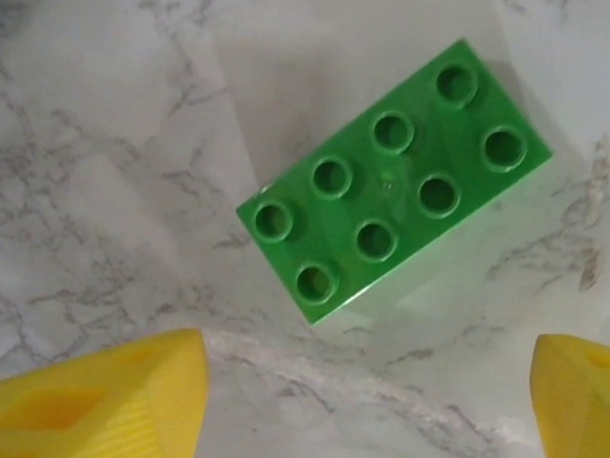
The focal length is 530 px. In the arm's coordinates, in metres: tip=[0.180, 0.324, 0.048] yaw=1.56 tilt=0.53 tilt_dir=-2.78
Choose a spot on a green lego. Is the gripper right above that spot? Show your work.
Green lego: pixel (445, 143)
Where the gripper would land: (402, 312)
Offset right in the picture ≈ 0.012 m
Offset up in the picture ≈ 0.040 m
Picture right, in the arm's axes = (cos(yaw), sin(yaw)) = (cos(1.56), sin(1.56)) = (0.011, 1.000)
Picture up, in the arm's axes = (-sin(yaw), cos(yaw)) = (-1.000, 0.011)
Move = offset right * picture right + offset up * picture up = 0.012 * (0.011, 1.000) + 0.040 * (-1.000, 0.011) = (-0.040, 0.012) m
Goal = tip + move = (0.180, 0.324) + (-0.040, 0.012) = (0.140, 0.336) m
Distance to move = sqrt((-0.040)^2 + 0.012^2) = 0.042 m
Lined up (within 0.02 m)? 0.042 >= 0.02, so no
